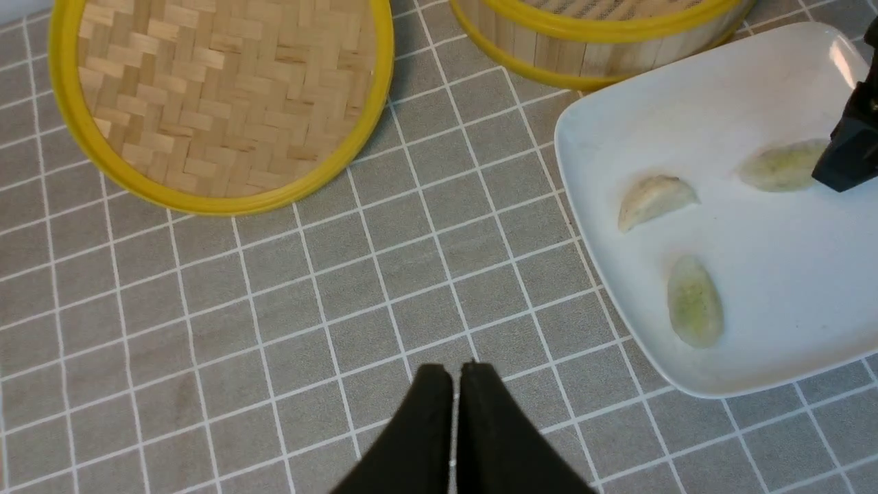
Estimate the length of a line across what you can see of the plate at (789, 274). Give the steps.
Actual size: about 24.0 cm
Opposite edges: (692, 56), (800, 379)
Apparent size = sqrt((800 - 692)^2 + (379 - 56)^2) = 341 px
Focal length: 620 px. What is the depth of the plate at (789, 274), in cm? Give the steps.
Depth = focal length * actual size / apparent size = 620 * 24.0 / 341 = 43.6 cm
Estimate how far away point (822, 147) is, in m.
0.436
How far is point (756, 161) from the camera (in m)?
0.445
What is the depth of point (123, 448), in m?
0.427
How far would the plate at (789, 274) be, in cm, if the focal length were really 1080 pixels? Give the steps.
Depth = focal length * actual size / apparent size = 1080 * 24.0 / 341 = 76.0 cm
